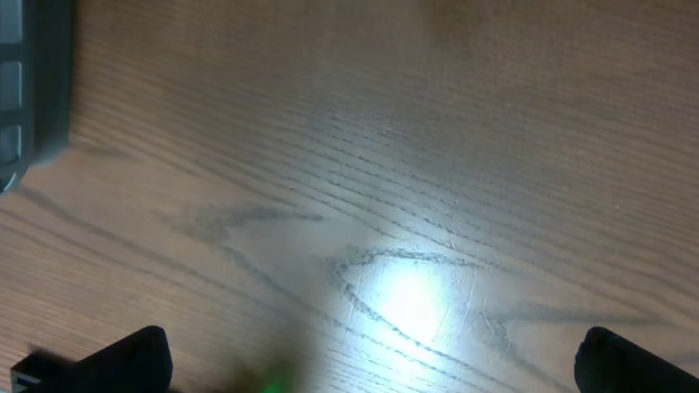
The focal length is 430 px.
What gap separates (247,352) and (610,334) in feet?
0.98

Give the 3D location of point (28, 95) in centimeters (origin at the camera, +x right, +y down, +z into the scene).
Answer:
(-19.1, -6.0, 26.1)

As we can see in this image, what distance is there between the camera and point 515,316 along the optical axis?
27.3 cm

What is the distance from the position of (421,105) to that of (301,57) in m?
0.08

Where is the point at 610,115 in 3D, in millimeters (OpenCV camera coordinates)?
(143, -45, 227)

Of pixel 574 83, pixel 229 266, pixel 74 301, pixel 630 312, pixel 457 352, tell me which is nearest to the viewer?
pixel 574 83

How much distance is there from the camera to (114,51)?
0.934 ft

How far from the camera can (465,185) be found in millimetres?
256

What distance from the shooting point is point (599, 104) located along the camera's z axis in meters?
0.23

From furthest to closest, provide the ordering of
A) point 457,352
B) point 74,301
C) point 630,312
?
1. point 74,301
2. point 457,352
3. point 630,312

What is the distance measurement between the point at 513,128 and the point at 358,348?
18.6cm

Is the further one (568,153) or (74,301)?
(74,301)

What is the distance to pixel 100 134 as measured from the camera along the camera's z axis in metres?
0.31

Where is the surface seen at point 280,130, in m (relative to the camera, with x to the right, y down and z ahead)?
(-0.043, -0.042, 0.274)

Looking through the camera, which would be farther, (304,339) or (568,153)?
(304,339)

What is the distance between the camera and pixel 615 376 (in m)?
0.08

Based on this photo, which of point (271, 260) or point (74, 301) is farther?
point (74, 301)

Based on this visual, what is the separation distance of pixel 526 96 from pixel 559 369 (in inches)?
7.16

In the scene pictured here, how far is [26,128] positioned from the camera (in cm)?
26.7

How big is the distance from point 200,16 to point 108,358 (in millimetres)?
237

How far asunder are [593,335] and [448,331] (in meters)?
0.21

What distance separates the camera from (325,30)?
250mm

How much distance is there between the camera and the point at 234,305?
32.2 centimetres
